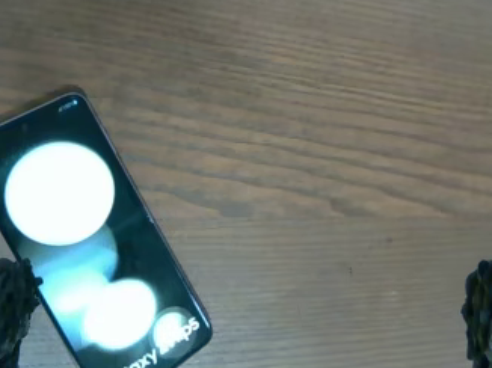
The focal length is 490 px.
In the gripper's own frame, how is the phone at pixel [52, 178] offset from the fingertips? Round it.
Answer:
Move the gripper 11 cm to the left, 7 cm down and 15 cm forward.
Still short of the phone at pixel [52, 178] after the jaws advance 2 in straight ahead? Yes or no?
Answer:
yes
